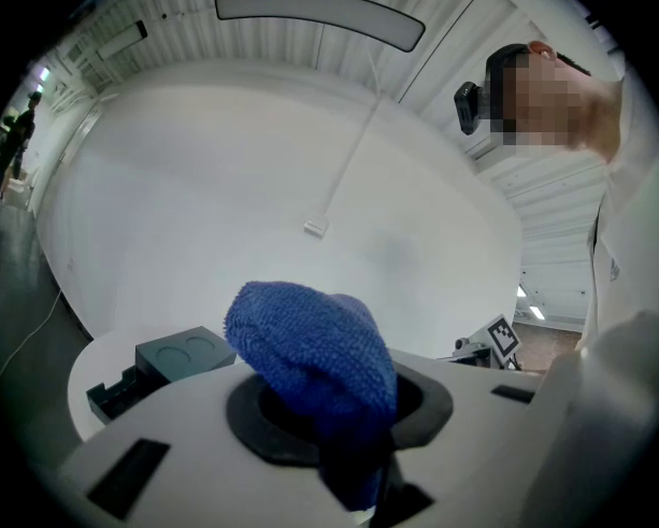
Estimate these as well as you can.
Seen from the camera, of the surface at [383, 128] and the surface at [341, 290] the further one is the surface at [383, 128].
Seen from the camera, of the surface at [266, 153] and the surface at [459, 256] the further one is the surface at [459, 256].
As the crow flies, the surface at [341, 290] to the surface at [434, 303] is 552 millimetres.
The camera is separated from the surface at [412, 318] by 764 millimetres.
The image puts the surface at [434, 303] at a depth of 796 millimetres.
From where the picture was taken, the surface at [401, 328] is about 749 millimetres away.
From the surface at [459, 256] to the surface at [383, 128] it is 951 millimetres.
